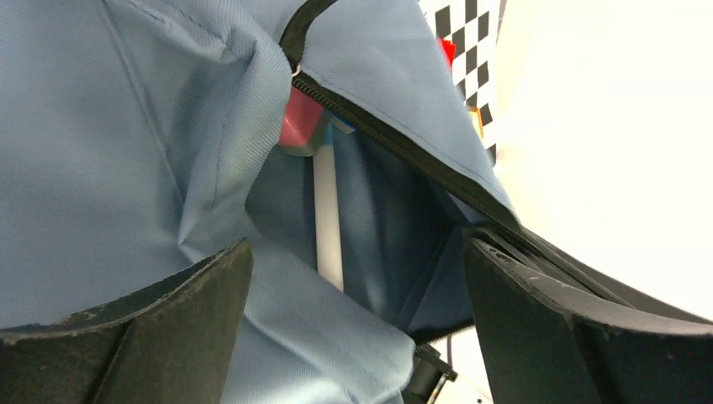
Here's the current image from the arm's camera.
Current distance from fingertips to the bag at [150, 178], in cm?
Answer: about 8.7 centimetres
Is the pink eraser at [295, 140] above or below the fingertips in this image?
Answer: above
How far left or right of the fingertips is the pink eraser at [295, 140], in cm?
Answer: left by 3.0 centimetres
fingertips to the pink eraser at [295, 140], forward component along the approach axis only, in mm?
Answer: about 57 millimetres
